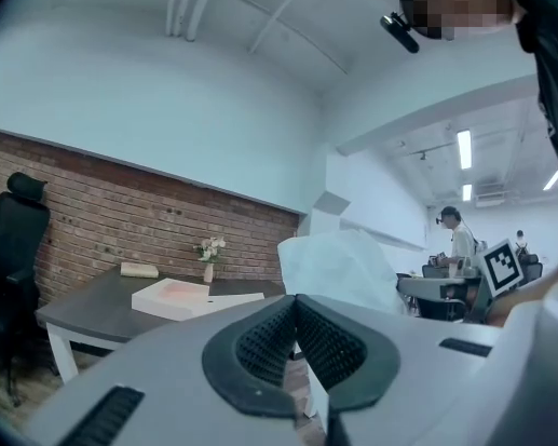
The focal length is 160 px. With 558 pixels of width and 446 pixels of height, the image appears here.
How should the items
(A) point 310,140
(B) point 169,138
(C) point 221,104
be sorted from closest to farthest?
1. (B) point 169,138
2. (C) point 221,104
3. (A) point 310,140

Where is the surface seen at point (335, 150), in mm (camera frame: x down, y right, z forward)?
(-751, 569, 1531)

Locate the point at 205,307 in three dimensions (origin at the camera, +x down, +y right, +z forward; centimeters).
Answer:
(37.0, -32.9, 65.6)

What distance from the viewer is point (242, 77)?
1256 millimetres

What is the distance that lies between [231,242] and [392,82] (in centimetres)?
204.1

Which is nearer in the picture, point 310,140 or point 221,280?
point 221,280

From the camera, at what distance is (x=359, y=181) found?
213.0 centimetres

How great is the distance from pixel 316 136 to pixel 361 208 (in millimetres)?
1133

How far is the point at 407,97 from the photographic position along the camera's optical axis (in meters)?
0.886

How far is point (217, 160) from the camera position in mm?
1145

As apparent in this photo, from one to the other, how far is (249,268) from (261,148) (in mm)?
1033

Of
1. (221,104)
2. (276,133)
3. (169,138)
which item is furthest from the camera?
(276,133)

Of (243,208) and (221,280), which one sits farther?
(243,208)

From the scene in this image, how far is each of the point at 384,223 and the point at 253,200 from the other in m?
2.309

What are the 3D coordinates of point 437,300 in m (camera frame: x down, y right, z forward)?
(0.112, 0.218, 0.155)

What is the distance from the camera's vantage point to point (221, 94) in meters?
1.157

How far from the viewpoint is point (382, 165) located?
103.56 inches

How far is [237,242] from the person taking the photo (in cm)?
133.1

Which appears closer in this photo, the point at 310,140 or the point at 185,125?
the point at 185,125

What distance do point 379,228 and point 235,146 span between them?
2350 millimetres

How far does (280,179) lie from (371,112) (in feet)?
3.521

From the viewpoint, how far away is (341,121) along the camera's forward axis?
1.496 metres

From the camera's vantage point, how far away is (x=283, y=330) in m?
0.093
